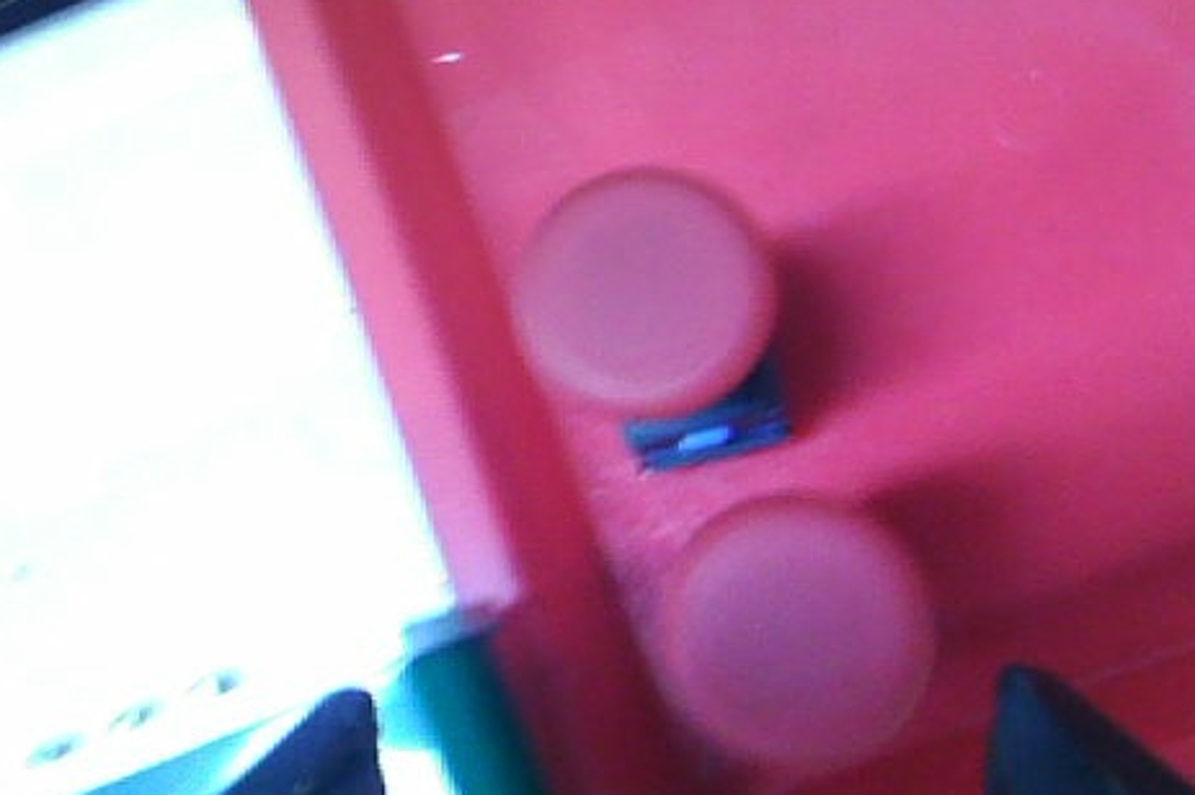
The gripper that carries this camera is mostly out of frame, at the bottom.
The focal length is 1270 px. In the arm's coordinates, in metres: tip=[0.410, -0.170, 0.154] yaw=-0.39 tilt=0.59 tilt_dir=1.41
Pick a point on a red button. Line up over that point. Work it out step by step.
Red button: at (643, 285)
Going straight down, the gripper lands at: (772, 754)
Gap right in the image ~ -0.016 m
Gap up in the image ~ 0.066 m
Image right, in the arm's axes = (cos(yaw), sin(yaw)) = (cos(-0.39), sin(-0.39)) = (0.925, -0.380)
Image up, in the arm's axes = (-sin(yaw), cos(yaw)) = (0.380, 0.925)
Move = gap right * image right + gap up * image up = -0.016 * (0.925, -0.380) + 0.066 * (0.380, 0.925) = (0.010, 0.067) m
Target = tip + move = (0.410, -0.170) + (0.010, 0.067) = (0.420, -0.103) m
Distance to move = sqrt(0.010**2 + 0.067**2) = 0.068 m
Lined up before moving (within 0.02 m)? 0.068 >= 0.02, so no
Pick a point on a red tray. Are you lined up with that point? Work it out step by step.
Red tray: at (1113, 138)
Going straight down, the gripper lands at: (772, 754)
Gap right in the image ~ 0.064 m
Gap up in the image ~ 0.115 m
Image right, in the arm's axes = (cos(yaw), sin(yaw)) = (cos(-0.39), sin(-0.39)) = (0.925, -0.380)
Image up, in the arm's axes = (-sin(yaw), cos(yaw)) = (0.380, 0.925)
Move = gap right * image right + gap up * image up = 0.064 * (0.925, -0.380) + 0.115 * (0.380, 0.925) = (0.103, 0.082) m
Target = tip + move = (0.410, -0.170) + (0.103, 0.082) = (0.513, -0.088) m
Distance to move = sqrt(0.103**2 + 0.082**2) = 0.132 m
Lined up (within 0.02 m)? 0.132 >= 0.02, so no
